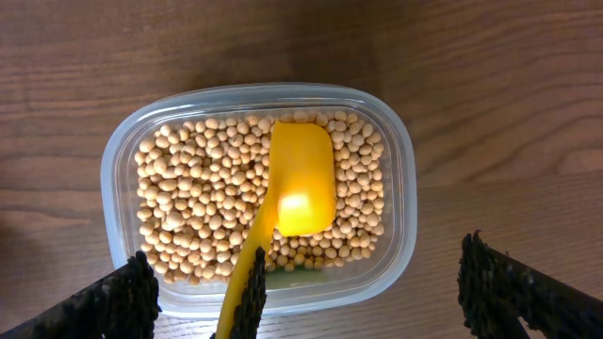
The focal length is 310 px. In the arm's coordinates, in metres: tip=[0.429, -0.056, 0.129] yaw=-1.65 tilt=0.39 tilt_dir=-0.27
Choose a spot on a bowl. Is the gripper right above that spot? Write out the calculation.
Bowl: pixel (304, 291)
Where the gripper would land: (290, 230)
Gap right in the image ≈ 0.009 m
Gap up in the image ≈ -0.036 m
Image right, in the arm's axes = (cos(yaw), sin(yaw)) = (cos(-1.65), sin(-1.65)) = (-0.079, -0.997)
Image up, in the arm's axes = (-sin(yaw), cos(yaw)) = (0.997, -0.079)
Move = gap right * image right + gap up * image up = 0.009 * (-0.079, -0.997) + (-0.036) * (0.997, -0.079) = (-0.037, -0.006) m
Target = tip + move = (0.429, -0.056) + (-0.037, -0.006) = (0.392, -0.062) m
Length of the move = sqrt((-0.037)^2 + (-0.006)^2) = 0.037 m
Lined up (within 0.02 m)? 0.037 >= 0.02, so no
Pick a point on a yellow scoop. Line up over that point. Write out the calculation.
Yellow scoop: pixel (298, 206)
Where the gripper would land: (290, 230)
Gap right in the image ≈ 0.004 m
Gap up in the image ≈ 0.013 m
Image right, in the arm's axes = (cos(yaw), sin(yaw)) = (cos(-1.65), sin(-1.65)) = (-0.079, -0.997)
Image up, in the arm's axes = (-sin(yaw), cos(yaw)) = (0.997, -0.079)
Move = gap right * image right + gap up * image up = 0.004 * (-0.079, -0.997) + 0.013 * (0.997, -0.079) = (0.013, -0.005) m
Target = tip + move = (0.429, -0.056) + (0.013, -0.005) = (0.442, -0.061) m
Length of the move = sqrt(0.013^2 + (-0.005)^2) = 0.014 m
Already lined up (within 0.02 m)? 0.014 < 0.02, so yes
